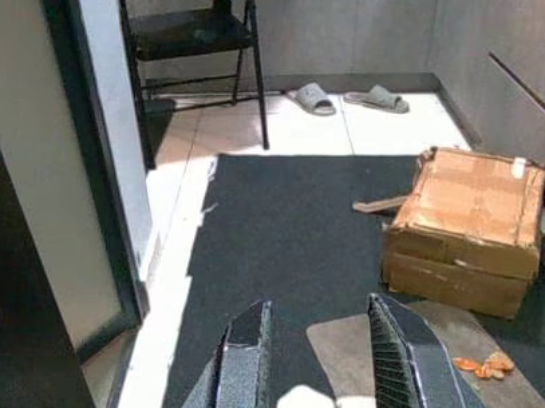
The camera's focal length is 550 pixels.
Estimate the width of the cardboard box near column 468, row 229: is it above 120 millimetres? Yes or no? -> Yes.
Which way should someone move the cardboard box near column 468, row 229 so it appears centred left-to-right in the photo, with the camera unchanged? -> Left.
